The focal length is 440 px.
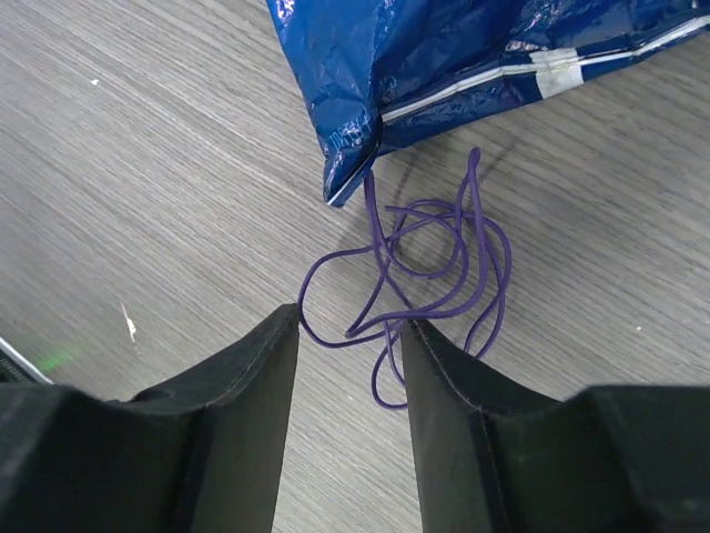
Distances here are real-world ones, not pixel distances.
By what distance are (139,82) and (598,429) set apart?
0.210 metres

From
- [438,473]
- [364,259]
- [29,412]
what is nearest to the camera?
[29,412]

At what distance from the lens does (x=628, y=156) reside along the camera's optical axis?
0.122m

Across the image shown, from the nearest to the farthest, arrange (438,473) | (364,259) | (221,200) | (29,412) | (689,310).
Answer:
(29,412) < (438,473) < (689,310) < (364,259) < (221,200)

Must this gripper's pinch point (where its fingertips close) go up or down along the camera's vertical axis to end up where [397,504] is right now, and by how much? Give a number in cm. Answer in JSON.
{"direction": "down", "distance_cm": 9.3}

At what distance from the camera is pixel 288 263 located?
184 millimetres

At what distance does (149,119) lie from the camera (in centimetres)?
19.0

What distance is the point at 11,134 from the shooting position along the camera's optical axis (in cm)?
23.3

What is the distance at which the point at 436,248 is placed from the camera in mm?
154

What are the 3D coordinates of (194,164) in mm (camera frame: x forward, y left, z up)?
(188, 70, 44)

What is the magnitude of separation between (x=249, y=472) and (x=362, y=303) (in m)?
0.097

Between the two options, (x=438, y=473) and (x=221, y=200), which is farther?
(x=221, y=200)

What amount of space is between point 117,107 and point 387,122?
0.140 m

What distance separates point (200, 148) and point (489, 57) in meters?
0.122

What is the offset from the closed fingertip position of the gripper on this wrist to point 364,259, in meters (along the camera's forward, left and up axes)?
(0.018, -0.006, 0.021)

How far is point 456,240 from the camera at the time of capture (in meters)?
0.150

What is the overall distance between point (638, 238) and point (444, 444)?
9.2 centimetres

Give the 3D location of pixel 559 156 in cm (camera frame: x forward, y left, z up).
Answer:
(12.9, -6.1, 3.3)

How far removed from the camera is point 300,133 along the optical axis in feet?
0.534

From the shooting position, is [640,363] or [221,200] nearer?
[640,363]

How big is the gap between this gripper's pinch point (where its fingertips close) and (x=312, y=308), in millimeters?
40

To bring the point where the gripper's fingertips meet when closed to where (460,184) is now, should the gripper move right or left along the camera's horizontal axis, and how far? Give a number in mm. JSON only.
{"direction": "right", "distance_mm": 37}

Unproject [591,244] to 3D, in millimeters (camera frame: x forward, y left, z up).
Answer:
(133, -73, 7)

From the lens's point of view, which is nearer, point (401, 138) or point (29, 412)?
point (29, 412)

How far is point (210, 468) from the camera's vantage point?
0.062 metres

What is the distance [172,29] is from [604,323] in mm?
193

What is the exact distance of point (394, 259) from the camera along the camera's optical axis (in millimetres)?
162
